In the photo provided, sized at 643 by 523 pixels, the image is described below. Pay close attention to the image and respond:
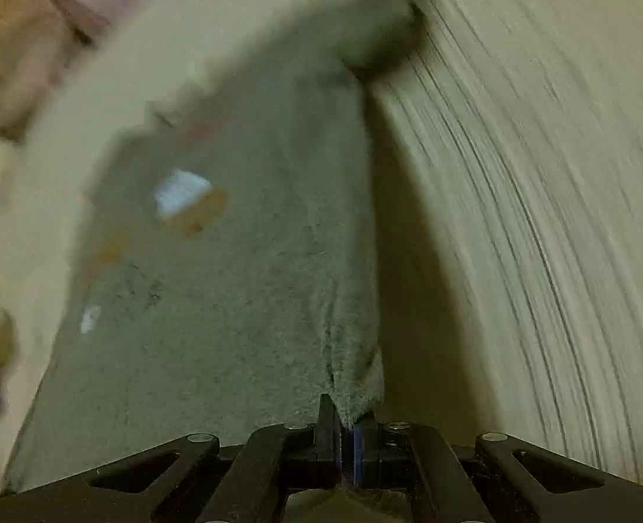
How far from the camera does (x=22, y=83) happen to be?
1338mm

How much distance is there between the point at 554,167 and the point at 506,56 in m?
0.117

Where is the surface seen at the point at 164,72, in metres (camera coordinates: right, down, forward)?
(-0.273, -0.329, 0.674)

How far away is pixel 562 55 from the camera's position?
278 millimetres

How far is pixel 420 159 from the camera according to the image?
318mm

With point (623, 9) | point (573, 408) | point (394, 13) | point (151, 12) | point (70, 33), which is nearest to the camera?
point (573, 408)

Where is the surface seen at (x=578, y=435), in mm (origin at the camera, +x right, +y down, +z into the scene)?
(140, 93, 195)

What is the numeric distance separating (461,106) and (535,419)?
0.234m

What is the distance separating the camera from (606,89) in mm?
250

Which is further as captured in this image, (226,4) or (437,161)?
(226,4)

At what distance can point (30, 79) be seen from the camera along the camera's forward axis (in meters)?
1.339

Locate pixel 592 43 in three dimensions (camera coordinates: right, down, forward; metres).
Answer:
(0.208, -0.178, 0.265)

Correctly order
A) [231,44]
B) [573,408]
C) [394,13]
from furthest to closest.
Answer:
1. [231,44]
2. [394,13]
3. [573,408]

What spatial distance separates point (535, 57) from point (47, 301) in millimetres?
778

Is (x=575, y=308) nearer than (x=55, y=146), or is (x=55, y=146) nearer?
(x=575, y=308)

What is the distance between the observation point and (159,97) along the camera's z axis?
64.1 centimetres

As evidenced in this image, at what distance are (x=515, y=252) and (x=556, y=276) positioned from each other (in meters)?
0.031

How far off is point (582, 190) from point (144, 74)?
30.39 inches

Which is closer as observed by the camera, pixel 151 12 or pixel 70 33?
pixel 151 12

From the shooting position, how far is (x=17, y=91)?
4.336ft

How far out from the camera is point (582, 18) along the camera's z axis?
277 millimetres

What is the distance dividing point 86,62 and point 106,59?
24.4 centimetres

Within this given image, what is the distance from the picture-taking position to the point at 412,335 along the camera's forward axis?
0.274 metres
